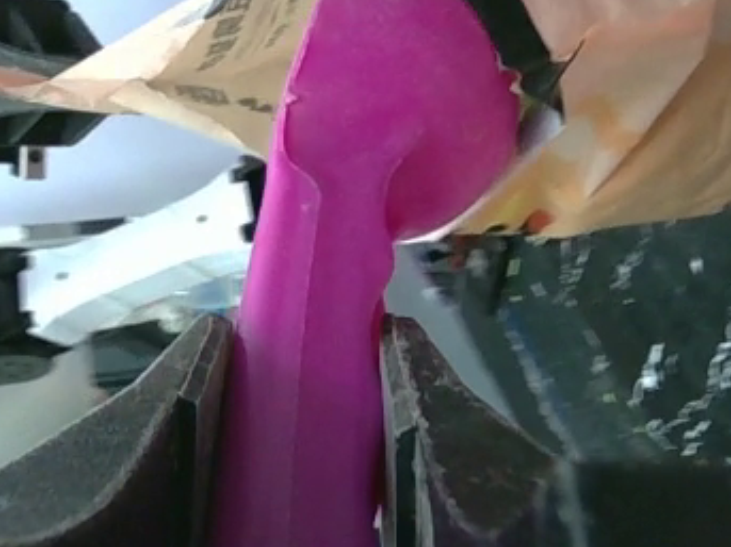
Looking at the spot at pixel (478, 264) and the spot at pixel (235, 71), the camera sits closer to the spot at pixel (235, 71).
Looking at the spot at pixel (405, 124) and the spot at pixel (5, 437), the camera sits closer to the spot at pixel (405, 124).
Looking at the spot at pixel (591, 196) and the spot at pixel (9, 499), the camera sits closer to the spot at pixel (9, 499).
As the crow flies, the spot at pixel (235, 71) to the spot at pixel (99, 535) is 197mm.
